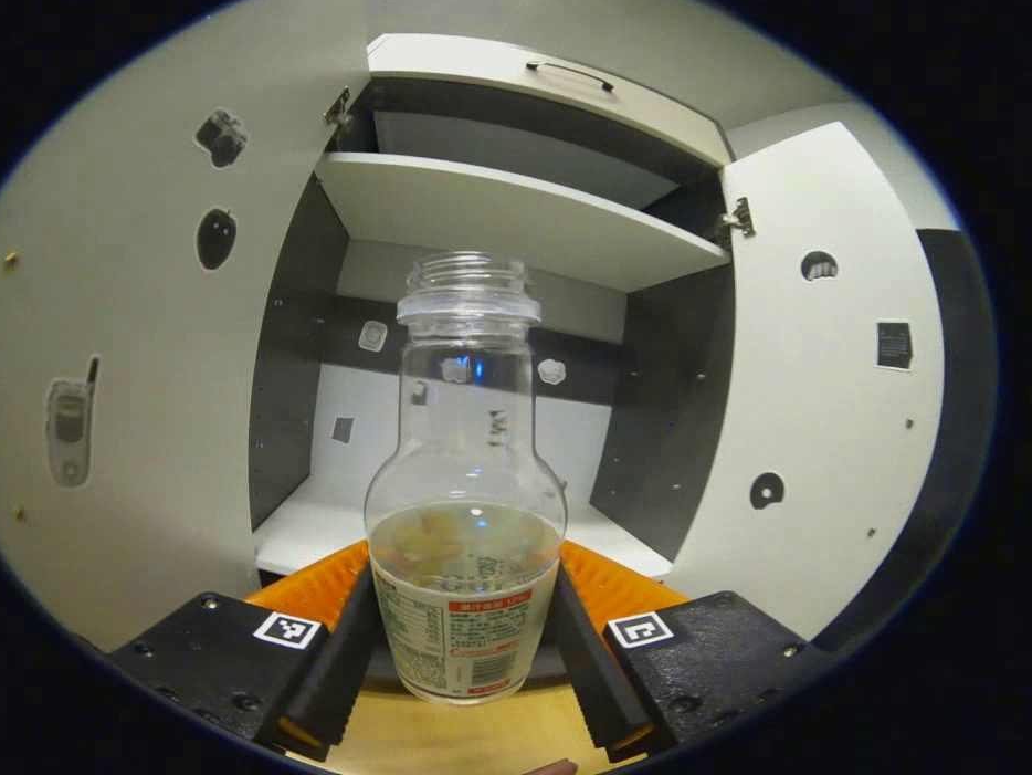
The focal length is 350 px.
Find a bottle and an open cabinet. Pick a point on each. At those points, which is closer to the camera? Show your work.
Bottle: pixel (466, 510), depth: about 8.3 cm
Open cabinet: pixel (522, 211), depth: about 34.9 cm
Depths: 8.3 < 34.9
Answer: bottle
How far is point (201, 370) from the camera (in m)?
0.172
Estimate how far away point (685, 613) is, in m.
0.062
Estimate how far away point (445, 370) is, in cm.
9.0
